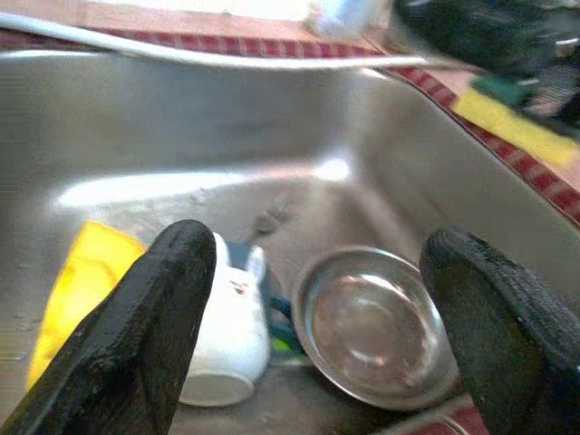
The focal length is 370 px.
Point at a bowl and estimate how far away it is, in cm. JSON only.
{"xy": [372, 327], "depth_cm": 32.1}
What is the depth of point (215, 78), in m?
0.326
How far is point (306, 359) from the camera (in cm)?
29.0
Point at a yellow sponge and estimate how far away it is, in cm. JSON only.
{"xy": [77, 280], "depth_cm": 18.5}
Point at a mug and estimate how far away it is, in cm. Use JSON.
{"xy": [227, 334], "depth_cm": 23.1}
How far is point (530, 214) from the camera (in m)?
0.275
